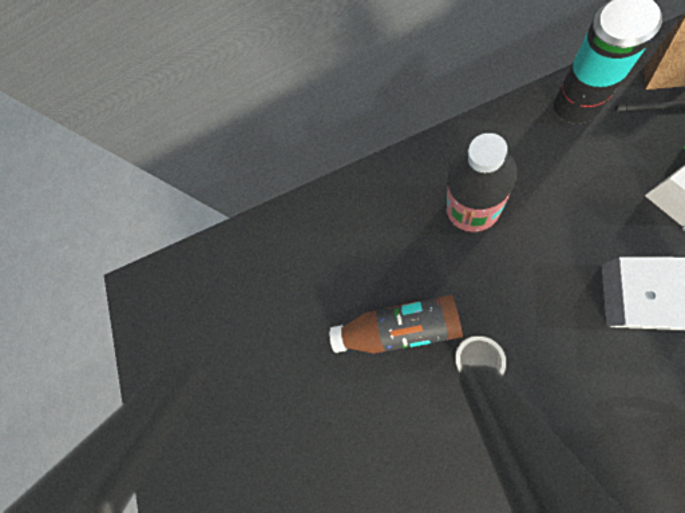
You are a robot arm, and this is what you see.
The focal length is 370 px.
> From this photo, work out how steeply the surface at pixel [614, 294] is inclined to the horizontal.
Around 90 deg.
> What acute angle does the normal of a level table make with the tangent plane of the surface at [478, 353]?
Around 90 deg.
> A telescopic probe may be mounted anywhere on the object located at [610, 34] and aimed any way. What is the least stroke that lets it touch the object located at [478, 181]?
Around 12 centimetres.
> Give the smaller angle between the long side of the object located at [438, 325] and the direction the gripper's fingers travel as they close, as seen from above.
Around 11 deg.
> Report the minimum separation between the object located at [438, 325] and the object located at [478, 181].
Around 8 centimetres.
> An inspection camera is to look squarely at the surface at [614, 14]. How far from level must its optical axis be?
Around 90 deg.
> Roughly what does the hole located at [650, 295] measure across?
Around 1 centimetre.
